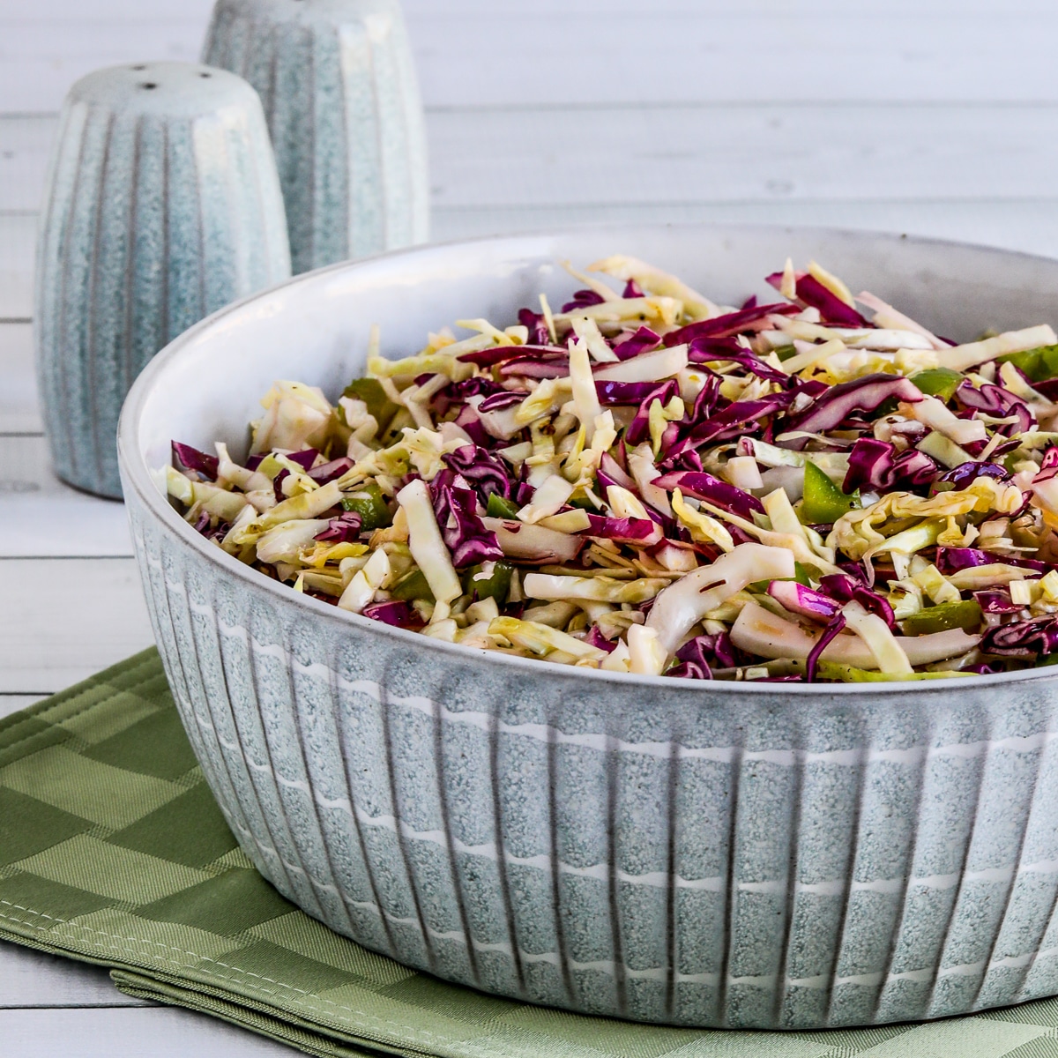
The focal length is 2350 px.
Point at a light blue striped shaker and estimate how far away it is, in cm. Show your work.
Location: (145, 240)
Opposite edges: (59, 475), (205, 69)
Span in pixels = √((205 - 59)² + (475 - 69)²) = 431 px
Physical span ≈ 9.2 cm
Depth = focal length × physical span / span in pixels = 2350 × 9.2 / 431 = 50.2 cm
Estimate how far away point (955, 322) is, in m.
0.45
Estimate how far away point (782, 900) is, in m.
0.33
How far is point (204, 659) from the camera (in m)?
0.35
